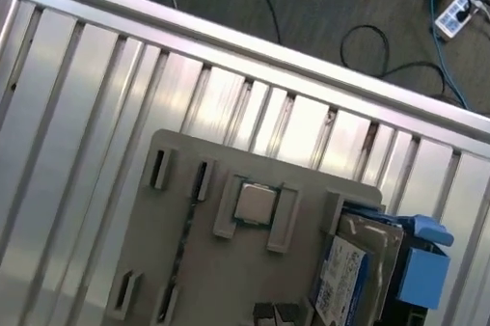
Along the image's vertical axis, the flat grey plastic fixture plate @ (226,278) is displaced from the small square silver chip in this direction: down.
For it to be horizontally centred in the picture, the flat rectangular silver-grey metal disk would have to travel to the left.
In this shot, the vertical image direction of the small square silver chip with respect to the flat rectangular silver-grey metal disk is up.
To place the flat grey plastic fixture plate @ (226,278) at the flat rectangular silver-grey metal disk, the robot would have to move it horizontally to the right in the image.
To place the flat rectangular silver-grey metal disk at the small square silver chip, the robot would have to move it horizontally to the left in the image.
